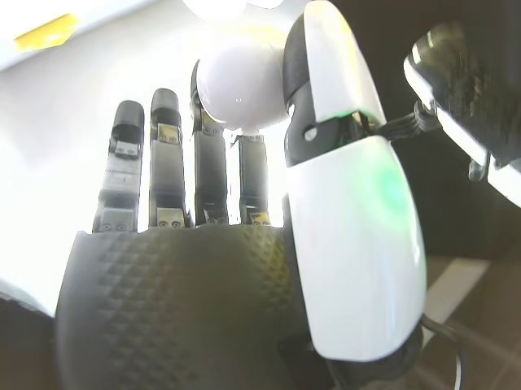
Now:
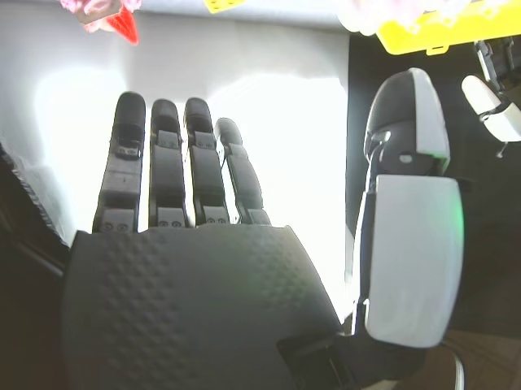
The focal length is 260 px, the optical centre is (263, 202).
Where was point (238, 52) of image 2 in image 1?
[141, 66]
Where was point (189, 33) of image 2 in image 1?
[68, 73]
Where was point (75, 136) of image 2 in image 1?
[4, 236]
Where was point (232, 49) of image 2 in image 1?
[131, 65]
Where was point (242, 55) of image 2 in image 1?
[149, 67]
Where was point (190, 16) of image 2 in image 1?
[60, 50]
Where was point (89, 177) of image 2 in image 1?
[41, 264]
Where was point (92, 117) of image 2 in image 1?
[10, 213]
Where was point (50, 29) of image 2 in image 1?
out of view
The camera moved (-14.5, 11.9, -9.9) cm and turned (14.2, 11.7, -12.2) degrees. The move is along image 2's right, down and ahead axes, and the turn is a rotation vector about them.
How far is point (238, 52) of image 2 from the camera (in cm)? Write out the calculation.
Same point in image 1: (141, 66)
Lens distortion: small
Without the rotation = (141, 66) rotated by (-14.2, -11.7, 12.2) degrees = (113, 103)
Parallax in x = 113 - 238 = -125 px
Pixels from centre = 113 - 263 = -150 px
Depth = (focal length × move right - pixels from centre × move ahead) / parallax = (260 × (-14.5) - (-150) × (-9.9)) / (-125) = (-3770 - 1485) / (-125) = -5255 / (-125) = 42.0 cm
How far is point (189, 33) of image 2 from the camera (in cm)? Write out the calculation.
Same point in image 1: (68, 73)
Lens distortion: too large to triangulate
Estimated depth ≈ 37.4 cm
